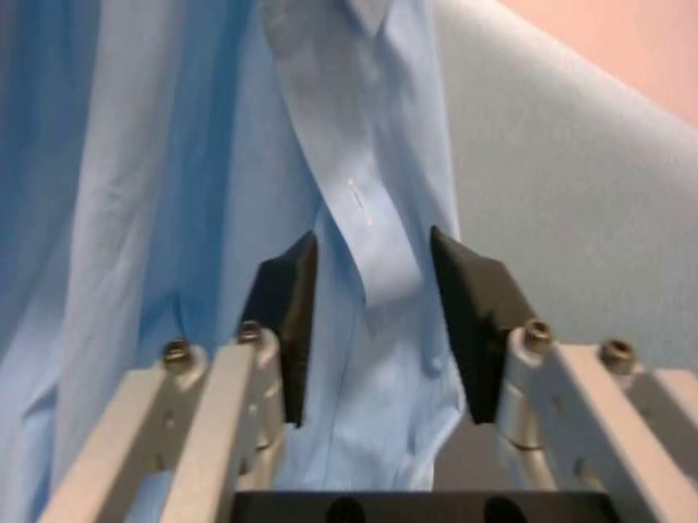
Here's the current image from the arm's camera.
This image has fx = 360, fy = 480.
Input: For the log: distance between the surface at (x=584, y=328) and the surface at (x=636, y=27)?
Output: 11.9 inches
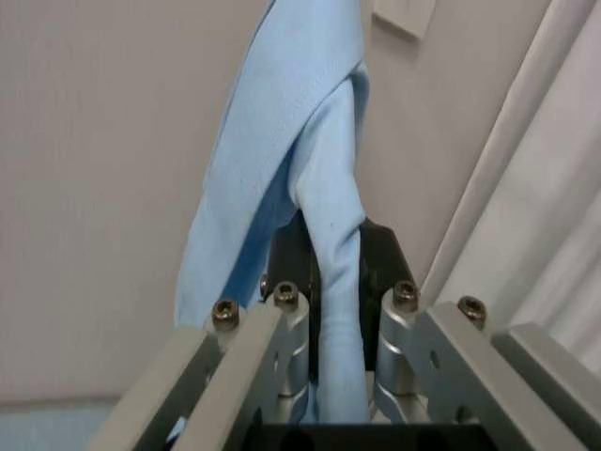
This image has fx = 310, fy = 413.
Input: For the log: distance between the surface at (x=23, y=388) and the surface at (x=77, y=310)?
Output: 4.9 inches
